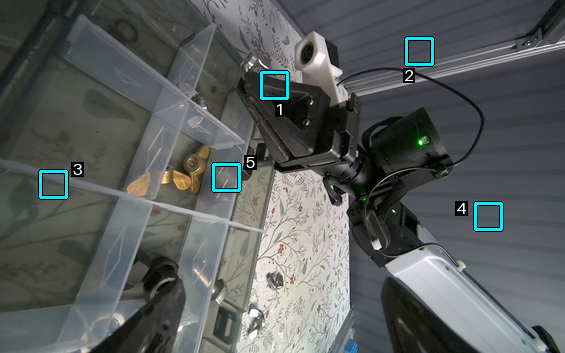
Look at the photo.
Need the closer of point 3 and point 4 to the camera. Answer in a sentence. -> Between point 3 and point 4, the one that comes first in depth is point 3.
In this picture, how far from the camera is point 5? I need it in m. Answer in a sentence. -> The z-distance from the camera to point 5 is 0.194 m.
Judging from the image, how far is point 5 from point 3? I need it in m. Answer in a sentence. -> The estimated distance from point 3 to point 5 is 0.114 m.
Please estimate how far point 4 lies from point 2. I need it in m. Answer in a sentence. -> Point 4 and point 2 sit about 0.445 m from each other.
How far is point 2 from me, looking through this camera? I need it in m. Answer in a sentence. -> Point 2 lies at roughly 0.523 m from the camera.
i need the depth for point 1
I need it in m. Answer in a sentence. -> From the viewpoint of this photo, point 1 is 0.173 m away.
